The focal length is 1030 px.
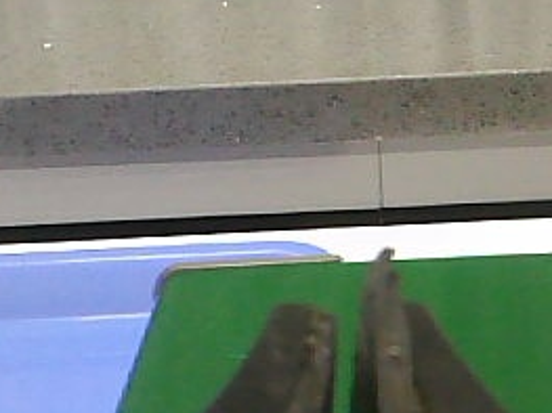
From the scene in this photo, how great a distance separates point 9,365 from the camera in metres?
0.519

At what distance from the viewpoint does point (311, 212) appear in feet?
2.122

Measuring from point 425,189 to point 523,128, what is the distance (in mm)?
72

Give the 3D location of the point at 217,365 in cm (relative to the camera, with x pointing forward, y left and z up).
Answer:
(38.3, 2.1, -5.8)

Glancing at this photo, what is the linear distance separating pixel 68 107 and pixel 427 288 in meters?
0.285

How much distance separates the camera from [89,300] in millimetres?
554

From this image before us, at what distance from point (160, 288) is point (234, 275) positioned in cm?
3.2

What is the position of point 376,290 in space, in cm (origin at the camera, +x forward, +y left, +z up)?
(12.2, -1.2, -1.0)

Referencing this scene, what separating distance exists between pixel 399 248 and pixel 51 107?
8.72 inches

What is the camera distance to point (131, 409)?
365mm

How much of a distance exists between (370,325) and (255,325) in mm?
292

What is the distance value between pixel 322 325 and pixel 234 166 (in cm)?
52.4

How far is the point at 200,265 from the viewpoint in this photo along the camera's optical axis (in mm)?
448

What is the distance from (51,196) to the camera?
651mm

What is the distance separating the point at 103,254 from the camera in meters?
0.555

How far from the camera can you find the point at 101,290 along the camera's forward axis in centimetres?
55.2

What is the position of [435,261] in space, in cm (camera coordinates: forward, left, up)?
(43.7, -6.8, -2.3)

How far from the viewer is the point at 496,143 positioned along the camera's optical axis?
61.2 centimetres
